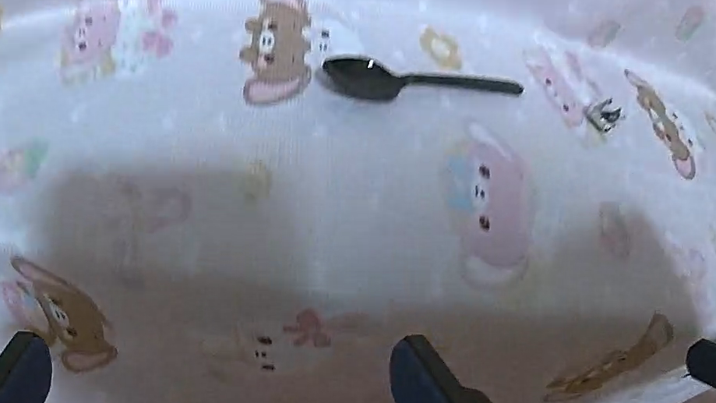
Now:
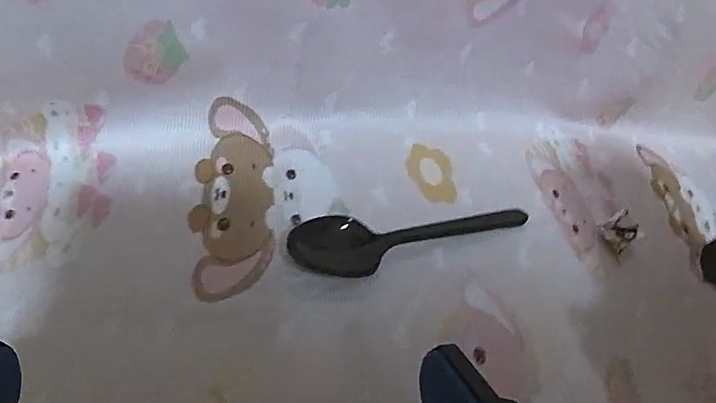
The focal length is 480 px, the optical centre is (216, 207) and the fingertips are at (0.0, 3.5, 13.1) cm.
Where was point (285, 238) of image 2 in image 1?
[320, 70]
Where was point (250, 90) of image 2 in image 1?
out of view
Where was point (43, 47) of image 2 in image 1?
out of view
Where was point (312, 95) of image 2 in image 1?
out of view
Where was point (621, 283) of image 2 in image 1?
[607, 152]
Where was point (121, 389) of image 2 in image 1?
[178, 161]
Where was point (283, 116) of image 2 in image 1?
out of view
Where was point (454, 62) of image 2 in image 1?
out of view
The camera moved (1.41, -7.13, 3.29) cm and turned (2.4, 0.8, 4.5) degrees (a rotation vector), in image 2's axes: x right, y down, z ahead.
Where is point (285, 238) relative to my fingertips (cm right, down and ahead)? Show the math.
Same point in image 1: (320, 70)
Lens distortion: small
With the camera's turn undone = (320, 70) rotated by (-2.4, -0.8, -4.5) degrees = (302, 84)
Parallax in y = 84 - 238 = -154 px
Pixels from centre = 84 - 207 = -123 px
Depth = (focal length * move down - pixels from centre * move ahead) / parallax = (480 * (-7.13) - (-123) * 3.29) / (-154) = (-3422.4 - (-404.67)) / (-154) = -3017.73 / (-154) = 19.6 cm
Right of the camera = (x - centre x) * depth / focal length = (285 - 216) * 19.6 / 480 = 2.8 cm
Down from the camera = (y - centre y) * depth / focal length = (238 - 207) * 19.6 / 480 = 1.3 cm
From the fingertips = (right, down, depth) - fingertips = (2.8, 1.3, 19.6) - (0.0, 3.5, 13.1) = (2.8, -2.2, 6.5) cm
Would the fingertips close on that exact spot? no
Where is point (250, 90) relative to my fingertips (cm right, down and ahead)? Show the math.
Same point in image 1: out of view, so can't triangulate
Estimated depth ≈ 21.4 cm
Right of the camera = (x - centre x) * depth / focal length = (250 - 216) * 21.4 / 480 = 1.5 cm
Down from the camera = (y - centre y) * depth / focal length = (90 - 207) * 21.4 / 480 = -5.2 cm
From the fingertips = (right, down, depth) - fingertips = (1.5, -5.2, 21.4) - (0.0, 3.5, 13.1) = (1.5, -8.7, 8.3) cm
Would the fingertips close on that exact spot? no
